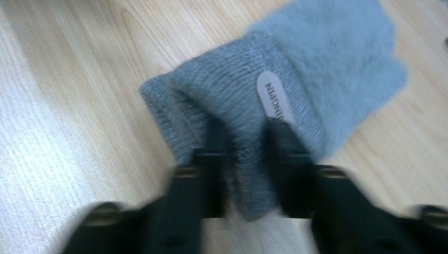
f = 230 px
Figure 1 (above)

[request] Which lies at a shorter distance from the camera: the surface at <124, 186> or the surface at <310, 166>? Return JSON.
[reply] {"value": "surface at <310, 166>"}
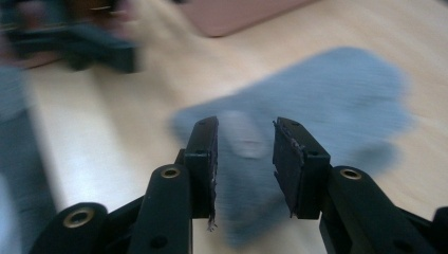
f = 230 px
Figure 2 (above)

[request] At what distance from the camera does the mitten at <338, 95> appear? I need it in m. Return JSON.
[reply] {"value_m": 0.256}
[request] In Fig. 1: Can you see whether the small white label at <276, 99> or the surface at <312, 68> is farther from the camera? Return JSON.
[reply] {"value": "surface at <312, 68>"}
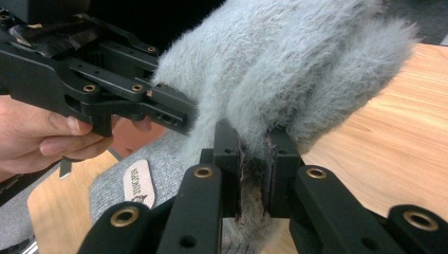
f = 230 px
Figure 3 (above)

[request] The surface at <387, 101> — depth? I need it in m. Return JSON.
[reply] {"value_m": 0.308}
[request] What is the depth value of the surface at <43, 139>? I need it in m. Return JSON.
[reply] {"value_m": 0.157}
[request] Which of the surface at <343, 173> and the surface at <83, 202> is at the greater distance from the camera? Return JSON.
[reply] {"value": "surface at <83, 202>"}
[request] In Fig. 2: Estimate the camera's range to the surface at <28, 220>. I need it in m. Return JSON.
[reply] {"value_m": 0.165}
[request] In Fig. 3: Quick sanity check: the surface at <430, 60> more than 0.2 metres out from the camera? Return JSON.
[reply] {"value": true}
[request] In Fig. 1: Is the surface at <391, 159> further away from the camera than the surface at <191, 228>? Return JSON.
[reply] {"value": true}
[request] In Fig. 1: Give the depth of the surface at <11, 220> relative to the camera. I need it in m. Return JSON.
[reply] {"value_m": 0.112}
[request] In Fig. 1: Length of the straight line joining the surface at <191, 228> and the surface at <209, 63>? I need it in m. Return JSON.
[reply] {"value_m": 0.068}
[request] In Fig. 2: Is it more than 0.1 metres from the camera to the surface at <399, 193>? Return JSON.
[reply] {"value": true}
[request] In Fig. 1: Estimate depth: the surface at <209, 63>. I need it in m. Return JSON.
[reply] {"value_m": 0.098}
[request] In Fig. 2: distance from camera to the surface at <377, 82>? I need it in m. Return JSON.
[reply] {"value_m": 0.272}
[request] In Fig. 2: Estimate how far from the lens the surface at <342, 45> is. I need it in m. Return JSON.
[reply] {"value_m": 0.302}
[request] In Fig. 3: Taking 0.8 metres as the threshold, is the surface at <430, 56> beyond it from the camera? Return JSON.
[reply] {"value": false}
